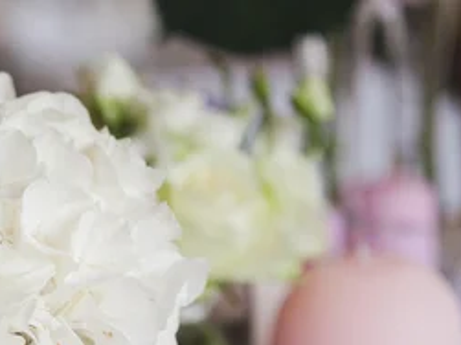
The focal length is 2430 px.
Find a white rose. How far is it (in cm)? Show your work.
Position in the image: (219, 210)
Endpoints: (204, 151), (237, 279)
Apparent size = √((237 − 204)² + (279 − 151)²) = 132 px
Real size ≈ 7.7 cm
Distance from the camera = focal length × real size ÷ apparent size = 2430 × 7.7 ÷ 132 = 141.8 cm
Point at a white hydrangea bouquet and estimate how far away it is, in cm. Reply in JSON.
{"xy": [11, 248], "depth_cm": 105.2}
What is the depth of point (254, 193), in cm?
142.9
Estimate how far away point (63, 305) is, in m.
1.063
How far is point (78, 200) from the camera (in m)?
1.058
